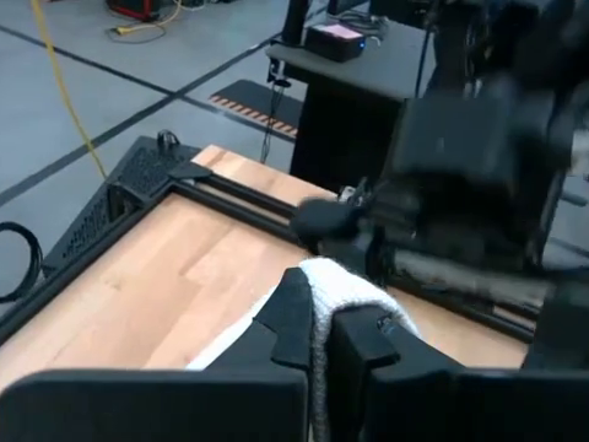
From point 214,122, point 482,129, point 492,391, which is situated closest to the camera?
point 492,391

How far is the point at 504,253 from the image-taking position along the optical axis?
19.1 cm

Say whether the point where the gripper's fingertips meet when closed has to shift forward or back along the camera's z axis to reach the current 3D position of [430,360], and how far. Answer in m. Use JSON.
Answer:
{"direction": "back", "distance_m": 0.049}

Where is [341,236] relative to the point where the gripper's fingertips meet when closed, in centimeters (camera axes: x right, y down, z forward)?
(2.1, -1.2, 10.7)

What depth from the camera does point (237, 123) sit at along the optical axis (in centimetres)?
266.0

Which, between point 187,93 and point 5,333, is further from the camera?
point 187,93

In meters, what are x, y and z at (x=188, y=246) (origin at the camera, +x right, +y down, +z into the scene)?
(-0.171, 0.040, 0.630)

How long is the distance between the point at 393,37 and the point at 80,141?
182.1cm

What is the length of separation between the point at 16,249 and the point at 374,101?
1.46 meters

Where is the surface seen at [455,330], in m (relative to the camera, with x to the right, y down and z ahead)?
(0.245, 0.168, 0.617)

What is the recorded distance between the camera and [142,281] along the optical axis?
56.2 centimetres

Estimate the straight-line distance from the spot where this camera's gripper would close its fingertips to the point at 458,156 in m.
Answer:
0.10

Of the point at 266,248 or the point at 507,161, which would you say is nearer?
the point at 507,161

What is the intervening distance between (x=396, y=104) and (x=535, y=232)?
0.80 metres

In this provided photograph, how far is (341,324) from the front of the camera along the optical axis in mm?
74

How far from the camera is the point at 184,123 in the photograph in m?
2.55

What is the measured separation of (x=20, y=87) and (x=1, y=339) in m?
2.70

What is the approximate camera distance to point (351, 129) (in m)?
1.04

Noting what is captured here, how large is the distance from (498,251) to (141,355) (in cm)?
43.5

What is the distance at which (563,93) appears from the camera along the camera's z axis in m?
0.19

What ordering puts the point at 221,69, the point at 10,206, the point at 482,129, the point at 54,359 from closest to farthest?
the point at 482,129 → the point at 54,359 → the point at 10,206 → the point at 221,69

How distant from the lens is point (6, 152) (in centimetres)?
201.6

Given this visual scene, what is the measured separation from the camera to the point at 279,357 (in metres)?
0.06

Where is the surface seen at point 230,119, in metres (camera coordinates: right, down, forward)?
(-0.440, -0.686, 2.684)

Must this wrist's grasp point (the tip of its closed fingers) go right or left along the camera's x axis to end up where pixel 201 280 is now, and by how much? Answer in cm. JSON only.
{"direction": "left", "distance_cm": 14.3}

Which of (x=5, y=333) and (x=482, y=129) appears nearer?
(x=482, y=129)

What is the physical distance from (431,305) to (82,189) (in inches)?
72.15
